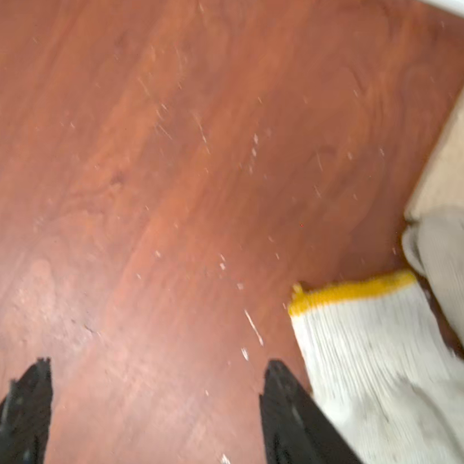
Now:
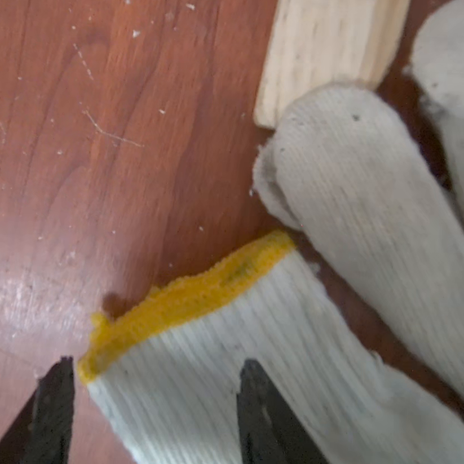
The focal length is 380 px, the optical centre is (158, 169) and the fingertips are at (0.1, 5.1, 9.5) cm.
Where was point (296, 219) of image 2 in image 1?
[423, 267]
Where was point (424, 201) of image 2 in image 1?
out of view
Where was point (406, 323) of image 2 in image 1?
out of view
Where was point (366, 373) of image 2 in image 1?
[444, 354]
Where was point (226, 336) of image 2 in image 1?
[375, 312]
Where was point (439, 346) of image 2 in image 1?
out of view
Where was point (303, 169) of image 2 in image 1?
[431, 243]
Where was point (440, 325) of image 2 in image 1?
out of view
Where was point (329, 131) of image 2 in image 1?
[448, 228]
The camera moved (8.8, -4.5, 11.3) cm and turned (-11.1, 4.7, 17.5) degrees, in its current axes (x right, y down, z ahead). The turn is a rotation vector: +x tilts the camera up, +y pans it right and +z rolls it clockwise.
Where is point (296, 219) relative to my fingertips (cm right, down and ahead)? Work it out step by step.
Match in image 1: (423, 267)
Lens distortion: small, but non-square pixels can throw off triangulation
Estimated depth ≈ 9.9 cm
Right of the camera = (x − centre x) × depth / focal length = (296 − 158) × 9.9 / 380 = 3.6 cm
Down from the camera = (y − centre y) × depth / focal length = (219 − 169) × 9.9 / 380 = 1.3 cm
Offset = (right, down, depth) − fingertips = (3.6, 1.3, 9.9) − (0.1, 5.1, 9.5) = (3.5, -3.8, 0.4) cm
Would closing now pinch that exact spot? no
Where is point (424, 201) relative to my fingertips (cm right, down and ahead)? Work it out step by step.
Match in image 1: out of view, so can't triangulate
Estimated depth ≈ 8.9 cm
Right of the camera = (x − centre x) × depth / focal length = (424 − 158) × 8.9 / 380 = 6.2 cm
Down from the camera = (y − centre y) × depth / focal length = (201 − 169) × 8.9 / 380 = 0.7 cm
Offset = (right, down, depth) − fingertips = (6.2, 0.7, 8.9) − (0.1, 5.1, 9.5) = (6.1, -4.4, -0.6) cm
Would closing now pinch that exact spot? no
